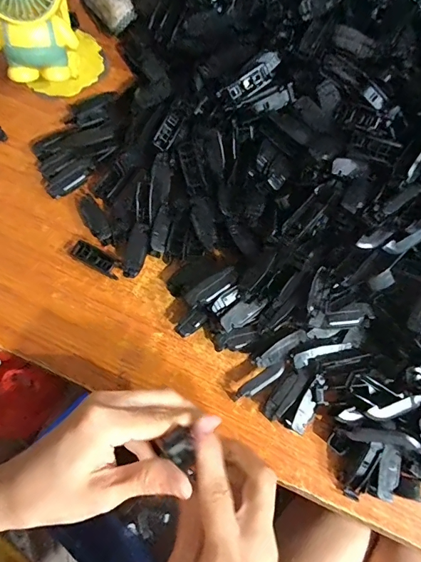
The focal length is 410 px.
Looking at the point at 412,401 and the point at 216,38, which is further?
the point at 216,38

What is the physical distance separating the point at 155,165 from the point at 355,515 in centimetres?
33.6

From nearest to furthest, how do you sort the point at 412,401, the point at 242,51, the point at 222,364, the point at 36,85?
the point at 412,401
the point at 222,364
the point at 242,51
the point at 36,85

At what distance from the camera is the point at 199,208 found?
1.194 ft

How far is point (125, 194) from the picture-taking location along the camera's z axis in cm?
37.5

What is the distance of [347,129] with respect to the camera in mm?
339

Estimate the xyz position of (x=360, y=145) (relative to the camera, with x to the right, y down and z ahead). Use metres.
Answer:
(0.123, -0.111, 0.337)

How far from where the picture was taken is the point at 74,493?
22.0 centimetres

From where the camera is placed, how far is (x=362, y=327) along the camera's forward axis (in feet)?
1.082

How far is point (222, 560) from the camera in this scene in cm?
20.7

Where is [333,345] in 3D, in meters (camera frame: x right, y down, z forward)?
(0.100, 0.052, 0.327)

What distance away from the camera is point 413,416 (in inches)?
11.71

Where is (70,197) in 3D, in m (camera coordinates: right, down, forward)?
(-0.133, -0.079, 0.388)

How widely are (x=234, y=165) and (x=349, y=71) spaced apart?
11.5cm

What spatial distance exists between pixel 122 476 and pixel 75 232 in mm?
231

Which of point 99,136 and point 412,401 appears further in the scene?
point 99,136

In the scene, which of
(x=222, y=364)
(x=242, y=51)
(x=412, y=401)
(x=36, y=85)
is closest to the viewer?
(x=412, y=401)

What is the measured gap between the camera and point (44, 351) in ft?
1.108

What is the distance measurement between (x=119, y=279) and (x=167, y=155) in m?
0.122

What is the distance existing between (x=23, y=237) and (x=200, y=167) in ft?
0.566

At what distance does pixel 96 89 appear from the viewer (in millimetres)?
433

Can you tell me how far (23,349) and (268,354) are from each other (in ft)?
0.666
